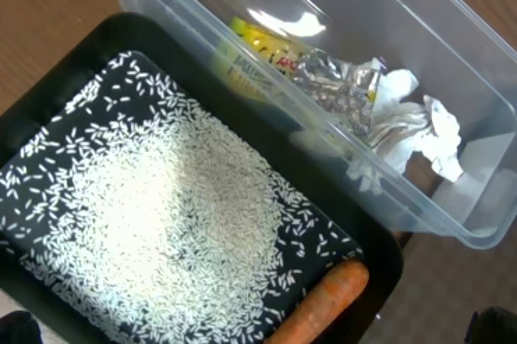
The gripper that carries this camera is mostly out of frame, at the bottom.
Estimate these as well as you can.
How far ahead of the fingertips is the black tray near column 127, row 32, measured along the gripper's pointing direction? Answer in a sentence.
The forward offset of the black tray from the gripper's fingertips along the approach axis is 10.3 inches.
Quick one: depth of the carrot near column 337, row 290? Answer in a sentence.
Relative to the camera, the carrot sits at a depth of 12.6 inches.
Is the gripper currently to the right of the carrot, so that it must move left?
No.
Is the pointing axis of your fingers within 2 inches of the black tray?
No.
